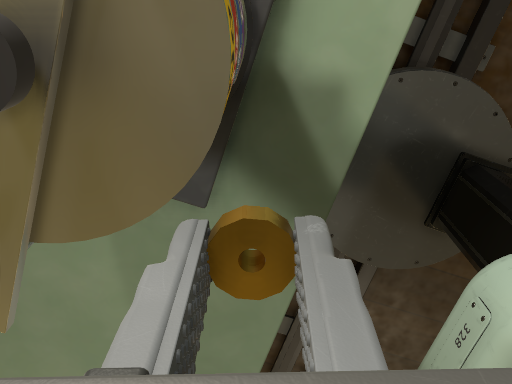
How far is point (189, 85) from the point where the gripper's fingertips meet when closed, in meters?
0.062

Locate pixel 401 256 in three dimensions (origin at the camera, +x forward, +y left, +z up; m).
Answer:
(1.000, -0.305, -0.135)

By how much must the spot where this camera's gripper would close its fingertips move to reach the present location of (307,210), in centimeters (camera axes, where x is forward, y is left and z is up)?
(25.6, -4.6, 0.1)

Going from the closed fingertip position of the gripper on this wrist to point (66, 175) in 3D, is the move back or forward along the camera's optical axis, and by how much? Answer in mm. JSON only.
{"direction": "forward", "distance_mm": 24}

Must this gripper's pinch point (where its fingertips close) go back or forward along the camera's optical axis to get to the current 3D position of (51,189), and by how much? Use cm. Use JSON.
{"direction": "forward", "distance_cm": 2.6}

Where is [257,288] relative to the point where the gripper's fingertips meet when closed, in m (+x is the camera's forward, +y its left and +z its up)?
(-0.008, -0.002, -0.014)

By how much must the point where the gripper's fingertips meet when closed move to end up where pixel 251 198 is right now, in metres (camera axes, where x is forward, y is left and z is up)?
(0.252, 0.003, 0.012)

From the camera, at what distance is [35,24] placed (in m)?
0.158

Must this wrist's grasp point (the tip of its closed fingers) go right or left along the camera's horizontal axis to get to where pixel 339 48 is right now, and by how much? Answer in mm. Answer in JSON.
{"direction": "right", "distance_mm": 66}

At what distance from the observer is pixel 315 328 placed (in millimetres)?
104

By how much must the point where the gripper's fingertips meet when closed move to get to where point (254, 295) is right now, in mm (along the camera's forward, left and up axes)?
(-7, -1, -16)

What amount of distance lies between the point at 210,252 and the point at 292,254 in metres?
0.026

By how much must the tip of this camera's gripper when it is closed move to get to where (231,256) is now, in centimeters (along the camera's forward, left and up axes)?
(-1.2, 0.7, -0.3)

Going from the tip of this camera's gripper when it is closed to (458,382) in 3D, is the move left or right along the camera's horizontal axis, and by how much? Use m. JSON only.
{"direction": "right", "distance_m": 0.031}

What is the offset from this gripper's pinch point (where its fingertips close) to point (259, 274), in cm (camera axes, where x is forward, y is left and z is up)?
(-1.0, -0.2, -0.9)

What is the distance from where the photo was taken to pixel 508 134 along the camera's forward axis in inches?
35.49

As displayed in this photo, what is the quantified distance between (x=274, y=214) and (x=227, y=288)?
0.094 feet

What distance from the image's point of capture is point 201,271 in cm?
13.6

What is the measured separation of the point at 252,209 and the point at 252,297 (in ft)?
0.096

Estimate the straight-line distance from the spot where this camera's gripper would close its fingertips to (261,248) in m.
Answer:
0.014
